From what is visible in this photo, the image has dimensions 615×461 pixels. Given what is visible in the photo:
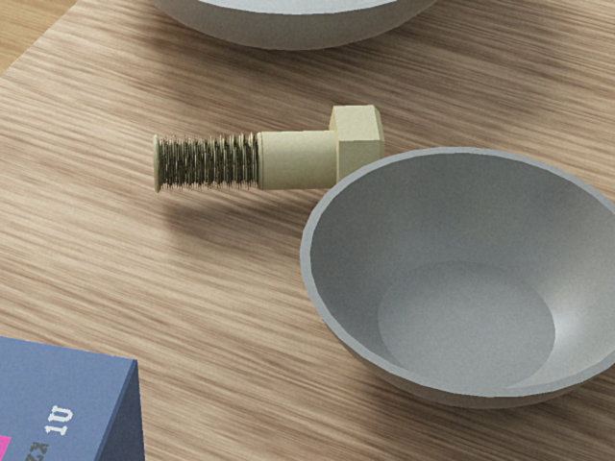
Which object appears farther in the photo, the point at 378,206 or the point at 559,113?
the point at 559,113

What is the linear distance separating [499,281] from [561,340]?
0.030m

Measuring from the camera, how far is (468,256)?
17.34 inches

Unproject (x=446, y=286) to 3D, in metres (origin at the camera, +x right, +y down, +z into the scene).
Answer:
(0.044, 0.018, 0.431)

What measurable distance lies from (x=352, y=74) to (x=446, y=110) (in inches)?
1.57

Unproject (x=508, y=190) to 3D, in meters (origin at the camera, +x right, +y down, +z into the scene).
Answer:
(0.065, -0.013, 0.439)

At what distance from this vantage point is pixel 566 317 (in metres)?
0.420

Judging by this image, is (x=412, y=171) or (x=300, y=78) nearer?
(x=412, y=171)

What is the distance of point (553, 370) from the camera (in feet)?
1.324

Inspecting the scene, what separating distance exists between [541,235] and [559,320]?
0.098ft

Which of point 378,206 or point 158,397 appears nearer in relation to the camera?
point 158,397

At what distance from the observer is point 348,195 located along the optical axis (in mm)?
425

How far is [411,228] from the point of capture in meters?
0.439

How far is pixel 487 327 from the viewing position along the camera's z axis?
419 millimetres

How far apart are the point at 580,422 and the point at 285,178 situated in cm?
12.3

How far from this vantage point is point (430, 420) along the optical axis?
39.7cm

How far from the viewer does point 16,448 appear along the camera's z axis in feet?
0.964
